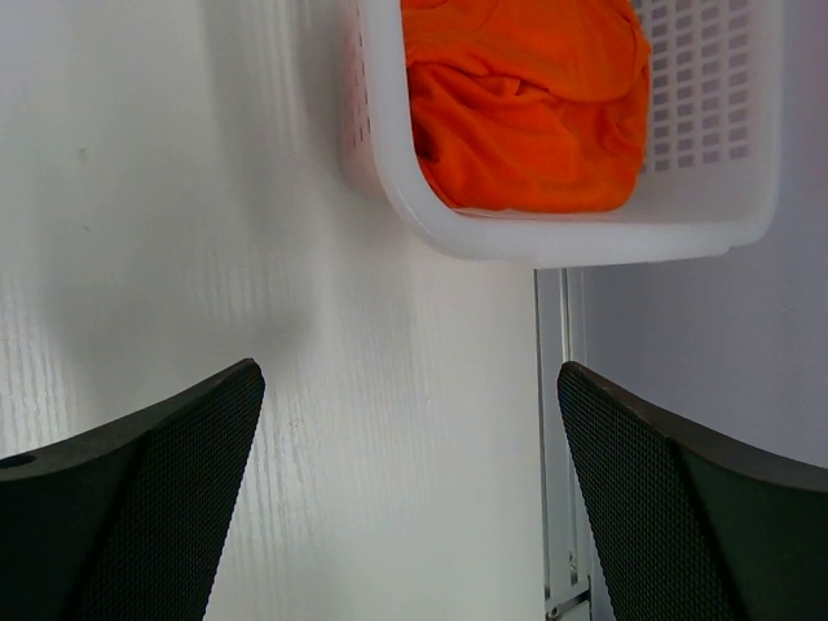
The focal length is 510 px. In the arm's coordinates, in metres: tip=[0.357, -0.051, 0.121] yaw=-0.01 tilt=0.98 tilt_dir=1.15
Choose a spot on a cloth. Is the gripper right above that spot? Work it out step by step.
Cloth: pixel (531, 89)
Where the gripper would land: (297, 345)
Offset right in the picture ≈ 0.086 m
Offset up in the picture ≈ 0.117 m
Picture right, in the arm's axes = (cos(yaw), sin(yaw)) = (cos(-0.01), sin(-0.01)) = (1.000, -0.010)
Picture up, in the arm's axes = (-sin(yaw), cos(yaw)) = (0.010, 1.000)
Move = offset right · picture right + offset up · picture up = 0.086 · (1.000, -0.010) + 0.117 · (0.010, 1.000) = (0.087, 0.116) m
Goal = tip + move = (0.357, -0.051) + (0.087, 0.116) = (0.444, 0.065) m
Distance to move = √(0.087² + 0.116²) = 0.145 m
Lined up (within 0.02 m)? 0.145 ≥ 0.02, so no
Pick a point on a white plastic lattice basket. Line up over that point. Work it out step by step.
White plastic lattice basket: pixel (703, 201)
Where the gripper would land: (297, 345)
Offset right in the picture ≈ 0.224 m
Offset up in the picture ≈ 0.082 m
Picture right, in the arm's axes = (cos(yaw), sin(yaw)) = (cos(-0.01), sin(-0.01)) = (1.000, -0.010)
Picture up, in the arm's axes = (-sin(yaw), cos(yaw)) = (0.010, 1.000)
Move = offset right · picture right + offset up · picture up = 0.224 · (1.000, -0.010) + 0.082 · (0.010, 1.000) = (0.225, 0.080) m
Goal = tip + move = (0.357, -0.051) + (0.225, 0.080) = (0.582, 0.029) m
Distance to move = √(0.225² + 0.080²) = 0.239 m
Lined up before moving (within 0.02 m)? 0.239 ≥ 0.02, so no
